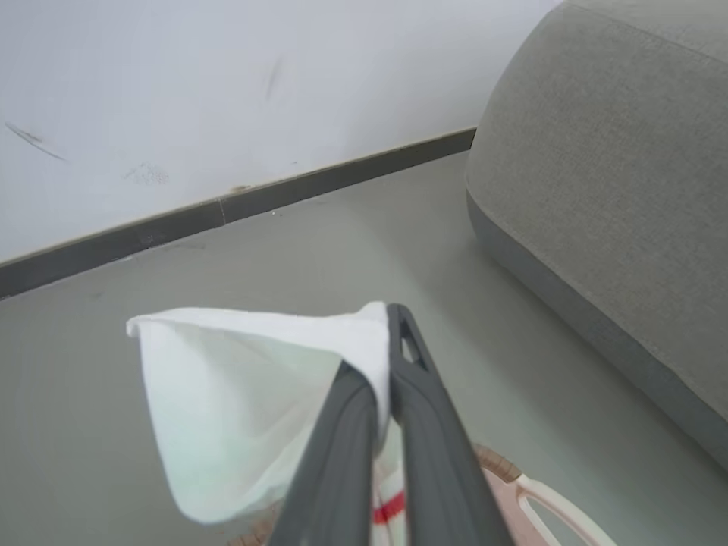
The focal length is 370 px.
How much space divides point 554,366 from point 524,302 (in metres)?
0.088

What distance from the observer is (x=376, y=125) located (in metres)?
0.683

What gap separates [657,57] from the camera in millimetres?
275

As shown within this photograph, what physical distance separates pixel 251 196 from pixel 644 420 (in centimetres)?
61.1

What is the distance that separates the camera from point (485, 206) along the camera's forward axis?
429 millimetres

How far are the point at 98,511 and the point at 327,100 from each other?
58.0 cm

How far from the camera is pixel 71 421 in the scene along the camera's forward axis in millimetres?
407

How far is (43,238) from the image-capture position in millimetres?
493

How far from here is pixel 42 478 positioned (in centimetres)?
37.1

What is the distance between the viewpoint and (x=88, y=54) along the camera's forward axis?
392 millimetres

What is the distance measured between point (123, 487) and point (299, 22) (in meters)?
0.569

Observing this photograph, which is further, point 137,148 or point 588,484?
point 137,148

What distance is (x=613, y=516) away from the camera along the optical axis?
0.319 metres

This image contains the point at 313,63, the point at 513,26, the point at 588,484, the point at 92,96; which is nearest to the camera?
the point at 588,484

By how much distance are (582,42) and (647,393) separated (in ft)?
1.122

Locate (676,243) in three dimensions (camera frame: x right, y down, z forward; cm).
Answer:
(24.9, -2.3, 27.8)

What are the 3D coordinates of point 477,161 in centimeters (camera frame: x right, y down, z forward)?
(12.9, -12.9, 41.8)

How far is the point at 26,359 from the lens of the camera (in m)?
0.446

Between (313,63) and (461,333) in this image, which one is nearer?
(461,333)

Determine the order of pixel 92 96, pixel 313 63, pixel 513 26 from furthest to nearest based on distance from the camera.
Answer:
pixel 513 26, pixel 313 63, pixel 92 96

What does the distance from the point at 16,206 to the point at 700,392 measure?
74.0 centimetres

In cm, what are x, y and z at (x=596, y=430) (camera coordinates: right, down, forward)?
(23.6, 16.1, 36.6)

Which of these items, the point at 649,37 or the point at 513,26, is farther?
the point at 513,26
